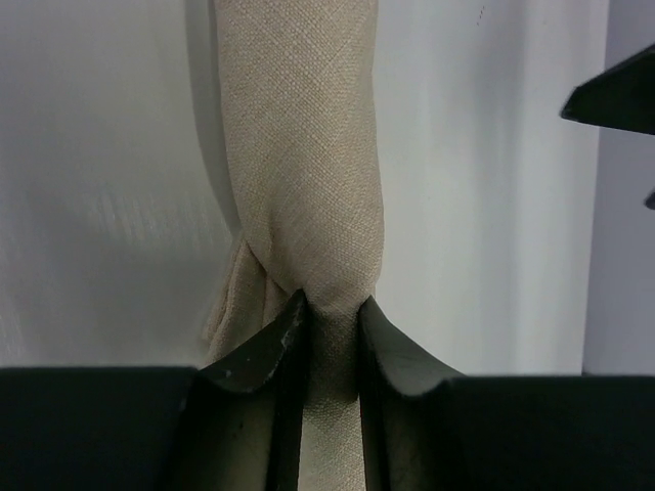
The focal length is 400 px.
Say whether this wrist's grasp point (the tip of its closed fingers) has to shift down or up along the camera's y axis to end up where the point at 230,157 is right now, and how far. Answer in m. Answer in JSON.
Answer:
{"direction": "up", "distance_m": 0.047}

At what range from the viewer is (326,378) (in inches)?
4.96

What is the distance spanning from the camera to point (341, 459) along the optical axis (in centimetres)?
13.4

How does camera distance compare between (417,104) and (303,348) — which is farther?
(417,104)

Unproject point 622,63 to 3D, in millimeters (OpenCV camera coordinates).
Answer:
(117, -74, 161)

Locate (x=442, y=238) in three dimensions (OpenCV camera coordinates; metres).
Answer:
(0.064, -0.005, 0.233)

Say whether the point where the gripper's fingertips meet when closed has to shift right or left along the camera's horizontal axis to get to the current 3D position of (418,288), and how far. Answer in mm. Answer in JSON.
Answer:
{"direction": "right", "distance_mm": 49}

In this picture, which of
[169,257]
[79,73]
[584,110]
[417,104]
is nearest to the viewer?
[79,73]

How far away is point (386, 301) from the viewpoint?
0.665 ft

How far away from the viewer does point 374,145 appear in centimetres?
13.1

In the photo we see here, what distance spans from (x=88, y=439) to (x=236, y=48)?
11.2cm

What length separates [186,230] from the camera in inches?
4.94

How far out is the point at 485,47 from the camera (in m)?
0.243

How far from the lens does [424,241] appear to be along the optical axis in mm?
220

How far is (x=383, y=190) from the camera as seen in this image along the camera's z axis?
0.191 metres

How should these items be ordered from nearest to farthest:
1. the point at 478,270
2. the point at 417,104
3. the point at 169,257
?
the point at 169,257 < the point at 417,104 < the point at 478,270

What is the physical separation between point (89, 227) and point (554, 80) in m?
0.360

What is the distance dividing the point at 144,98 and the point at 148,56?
0.012 m

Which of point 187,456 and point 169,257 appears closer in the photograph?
point 187,456

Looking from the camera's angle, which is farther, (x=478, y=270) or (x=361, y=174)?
(x=478, y=270)

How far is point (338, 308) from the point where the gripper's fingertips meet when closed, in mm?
23

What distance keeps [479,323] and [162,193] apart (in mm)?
236

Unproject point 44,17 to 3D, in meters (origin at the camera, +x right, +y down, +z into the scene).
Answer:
(-0.069, -0.055, 0.095)

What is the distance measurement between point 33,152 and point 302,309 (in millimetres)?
81

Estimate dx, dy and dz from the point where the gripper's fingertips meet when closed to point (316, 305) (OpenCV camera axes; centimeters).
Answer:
(-0.4, 0.0, -2.1)

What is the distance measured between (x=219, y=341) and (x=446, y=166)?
159mm

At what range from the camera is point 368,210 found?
0.127 metres
